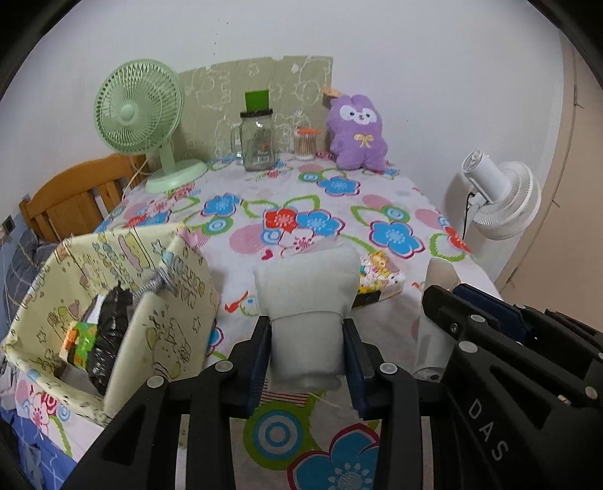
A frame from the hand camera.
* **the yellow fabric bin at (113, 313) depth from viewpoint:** 149 millimeters.
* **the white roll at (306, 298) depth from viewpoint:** 110 millimeters.
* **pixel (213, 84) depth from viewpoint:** 440 millimeters.
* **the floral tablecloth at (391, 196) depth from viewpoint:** 401 millimeters.
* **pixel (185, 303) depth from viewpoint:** 152 millimeters.
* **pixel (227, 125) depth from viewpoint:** 531 millimeters.
